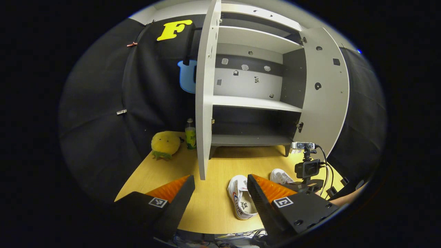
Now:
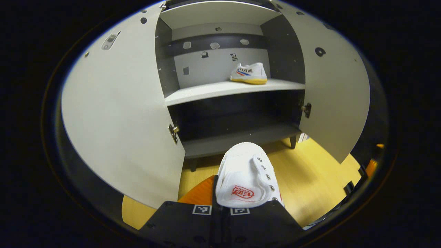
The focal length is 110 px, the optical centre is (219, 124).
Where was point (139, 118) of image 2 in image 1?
[207, 107]
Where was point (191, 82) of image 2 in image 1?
[221, 91]
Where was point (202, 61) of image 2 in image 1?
[232, 78]
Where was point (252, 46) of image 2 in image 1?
[272, 73]
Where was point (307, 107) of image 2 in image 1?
[301, 125]
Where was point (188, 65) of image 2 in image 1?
[222, 78]
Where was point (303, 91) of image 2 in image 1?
[299, 113]
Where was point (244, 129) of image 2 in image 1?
[253, 134]
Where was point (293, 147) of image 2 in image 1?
[286, 155]
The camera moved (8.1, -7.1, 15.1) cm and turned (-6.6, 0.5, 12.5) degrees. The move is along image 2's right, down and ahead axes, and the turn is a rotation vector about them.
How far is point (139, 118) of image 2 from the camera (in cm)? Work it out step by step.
Match in image 1: (207, 107)
Lens distortion: too large to triangulate
Estimated depth ≈ 14.9 cm
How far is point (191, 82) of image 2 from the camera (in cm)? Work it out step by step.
Match in image 1: (221, 91)
Lens distortion: too large to triangulate
Estimated depth ≈ 48.6 cm
